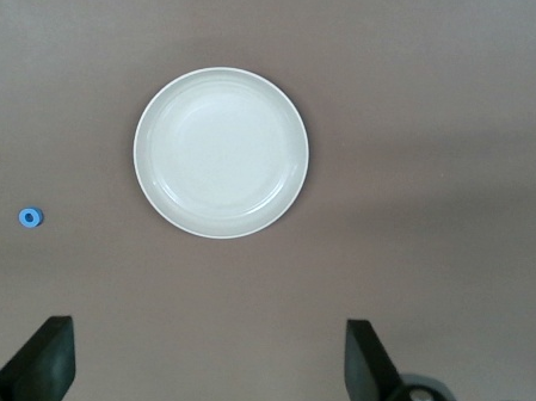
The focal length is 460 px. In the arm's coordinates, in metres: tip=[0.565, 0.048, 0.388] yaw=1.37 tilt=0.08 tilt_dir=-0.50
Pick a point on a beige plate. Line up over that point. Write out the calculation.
Beige plate: at (221, 152)
Spot straight below the gripper: (238, 151)
Gap right in the picture ≈ -0.020 m
Gap up in the picture ≈ -0.001 m
Picture right, in the arm's axes = (cos(yaw), sin(yaw)) = (cos(1.37), sin(1.37)) = (0.199, 0.980)
Picture up, in the arm's axes = (-sin(yaw), cos(yaw)) = (-0.980, 0.199)
Move = gap right · picture right + gap up · picture up = -0.020 · (0.199, 0.980) + (-0.001) · (-0.980, 0.199) = (-0.003, -0.020) m
Target = tip + move = (0.565, 0.048) + (-0.003, -0.020) = (0.562, 0.028) m
Distance to move = √((-0.003)² + (-0.020)²) = 0.02022 m
Lined up already (within 0.02 m)? 0.02022 ≥ 0.02, so no
